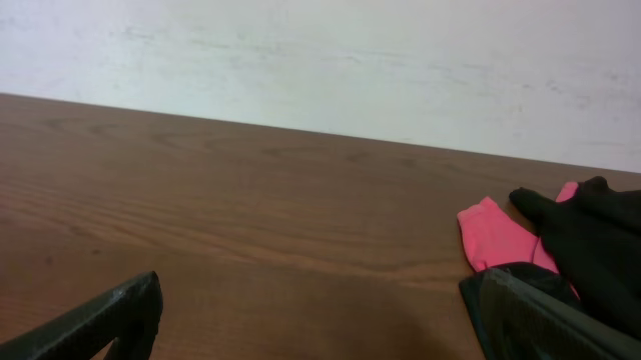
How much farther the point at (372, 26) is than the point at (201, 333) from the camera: 10.4 inches.
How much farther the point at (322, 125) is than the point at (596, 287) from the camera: 12.0 inches.
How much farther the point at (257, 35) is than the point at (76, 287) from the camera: 10.4 inches.
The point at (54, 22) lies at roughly 22.8 inches from the camera.
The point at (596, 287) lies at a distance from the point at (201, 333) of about 14.2 inches.
